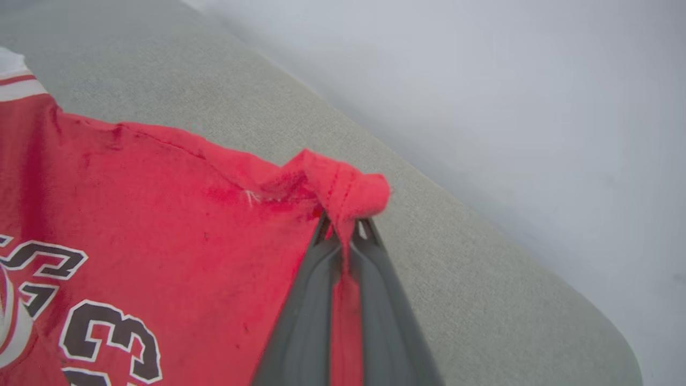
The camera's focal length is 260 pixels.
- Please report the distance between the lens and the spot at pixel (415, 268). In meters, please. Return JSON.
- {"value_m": 0.29}
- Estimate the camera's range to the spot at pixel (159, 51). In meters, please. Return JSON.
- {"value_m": 0.40}
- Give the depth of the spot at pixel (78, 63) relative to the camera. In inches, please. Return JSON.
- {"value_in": 14}
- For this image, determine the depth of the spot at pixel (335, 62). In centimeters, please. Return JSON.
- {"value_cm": 53}
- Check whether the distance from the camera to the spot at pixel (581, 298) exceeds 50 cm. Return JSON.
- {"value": false}
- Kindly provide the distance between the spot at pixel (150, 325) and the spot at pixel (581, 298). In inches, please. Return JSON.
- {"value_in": 20}
